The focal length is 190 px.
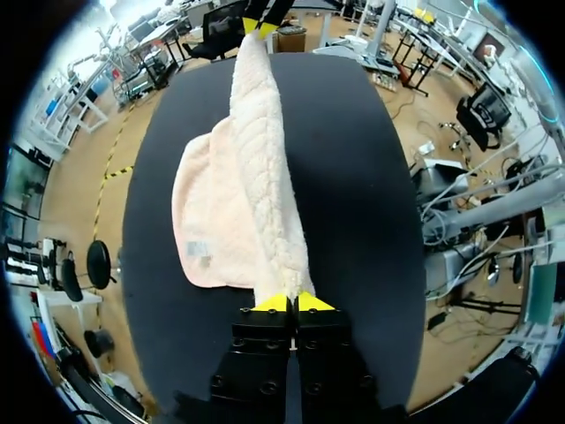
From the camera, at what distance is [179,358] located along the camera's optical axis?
9.83 inches

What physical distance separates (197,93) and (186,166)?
10.45 inches

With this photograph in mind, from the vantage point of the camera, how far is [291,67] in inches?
16.78

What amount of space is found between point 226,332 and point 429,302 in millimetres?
1359

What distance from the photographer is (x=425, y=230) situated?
86.2cm

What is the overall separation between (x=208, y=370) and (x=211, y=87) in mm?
690

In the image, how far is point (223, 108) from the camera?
1.253 ft

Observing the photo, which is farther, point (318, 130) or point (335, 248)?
point (318, 130)

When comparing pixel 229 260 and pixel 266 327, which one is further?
pixel 229 260

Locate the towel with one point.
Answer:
(251, 191)

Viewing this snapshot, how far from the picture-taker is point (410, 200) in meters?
0.34

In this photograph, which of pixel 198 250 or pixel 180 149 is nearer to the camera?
pixel 198 250

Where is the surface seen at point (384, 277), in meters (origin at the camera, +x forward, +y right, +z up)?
(0.308, 0.178, -0.111)

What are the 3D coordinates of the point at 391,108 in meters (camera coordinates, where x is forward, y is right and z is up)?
(1.307, 0.931, 1.012)

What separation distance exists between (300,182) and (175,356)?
44.2cm

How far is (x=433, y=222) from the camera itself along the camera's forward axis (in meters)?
0.82

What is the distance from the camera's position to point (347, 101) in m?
0.40

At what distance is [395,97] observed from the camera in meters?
1.35
